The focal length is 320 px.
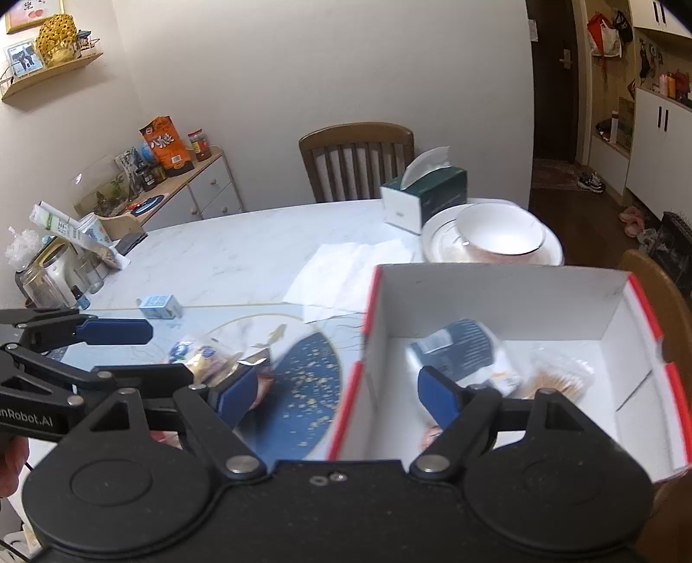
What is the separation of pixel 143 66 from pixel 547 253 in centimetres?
160.0

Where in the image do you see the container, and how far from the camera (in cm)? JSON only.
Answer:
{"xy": [498, 299], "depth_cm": 29.9}

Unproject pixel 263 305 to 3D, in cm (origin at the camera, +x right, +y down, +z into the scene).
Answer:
(-11.2, 1.3, 46.8)

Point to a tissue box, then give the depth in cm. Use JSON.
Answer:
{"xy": [424, 199], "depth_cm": 47.8}

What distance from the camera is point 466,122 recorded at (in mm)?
1017

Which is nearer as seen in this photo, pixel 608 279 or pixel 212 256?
pixel 608 279

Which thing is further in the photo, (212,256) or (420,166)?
(212,256)

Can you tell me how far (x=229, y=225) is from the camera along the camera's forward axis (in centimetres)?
69.5

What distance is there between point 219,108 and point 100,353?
108.8 cm

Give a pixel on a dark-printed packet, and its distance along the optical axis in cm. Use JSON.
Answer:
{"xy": [459, 351], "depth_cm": 28.0}

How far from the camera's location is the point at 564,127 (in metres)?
2.058

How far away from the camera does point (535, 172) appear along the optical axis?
218.0 centimetres

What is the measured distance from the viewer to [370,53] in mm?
901

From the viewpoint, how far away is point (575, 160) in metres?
2.220

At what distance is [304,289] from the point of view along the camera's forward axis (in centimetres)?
47.2

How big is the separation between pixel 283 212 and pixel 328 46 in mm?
746

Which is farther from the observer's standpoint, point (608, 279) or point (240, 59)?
point (240, 59)

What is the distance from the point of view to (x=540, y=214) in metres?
1.787

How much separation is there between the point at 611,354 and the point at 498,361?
0.496 feet

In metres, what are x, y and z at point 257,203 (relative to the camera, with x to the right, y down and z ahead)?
(-0.375, -0.426, 1.412)
